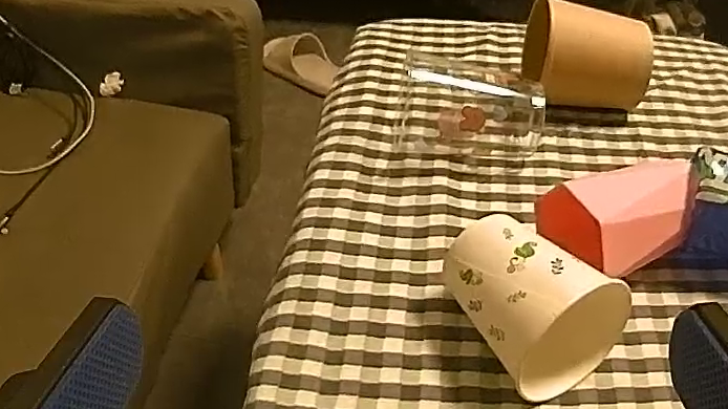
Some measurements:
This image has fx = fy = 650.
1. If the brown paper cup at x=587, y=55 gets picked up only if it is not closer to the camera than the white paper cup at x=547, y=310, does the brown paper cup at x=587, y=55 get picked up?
yes
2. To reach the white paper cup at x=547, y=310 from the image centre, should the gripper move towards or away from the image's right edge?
towards
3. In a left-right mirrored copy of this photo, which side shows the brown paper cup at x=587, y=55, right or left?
left
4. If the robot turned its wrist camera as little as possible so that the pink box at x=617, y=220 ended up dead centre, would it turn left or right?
right
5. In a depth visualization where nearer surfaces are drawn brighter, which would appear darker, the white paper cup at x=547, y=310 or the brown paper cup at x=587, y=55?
the brown paper cup
